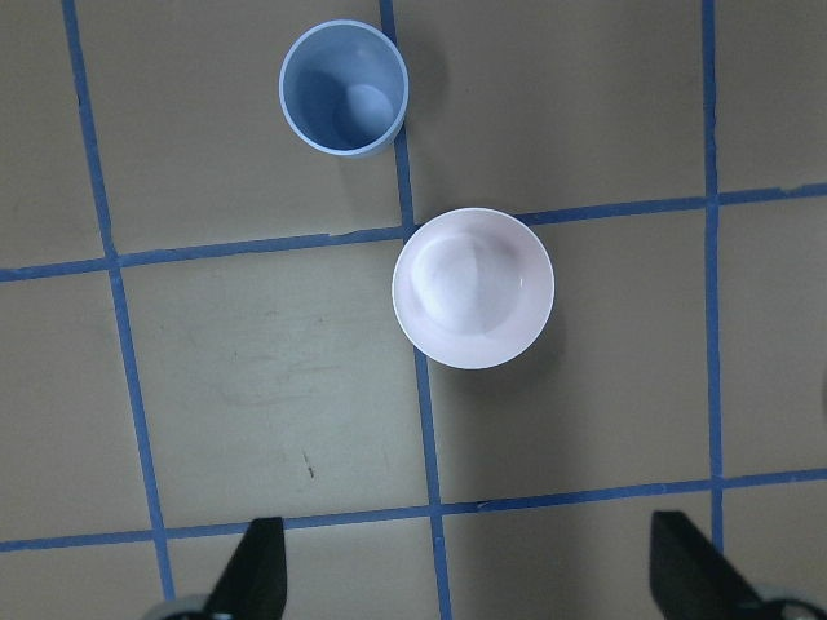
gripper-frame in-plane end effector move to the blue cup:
7 centimetres to the left; 20 centimetres up
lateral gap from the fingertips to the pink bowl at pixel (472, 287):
3 centimetres to the right
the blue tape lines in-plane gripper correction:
26 centimetres to the left; 1 centimetre up
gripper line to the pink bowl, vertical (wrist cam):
4 centimetres up
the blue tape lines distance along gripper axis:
34 centimetres
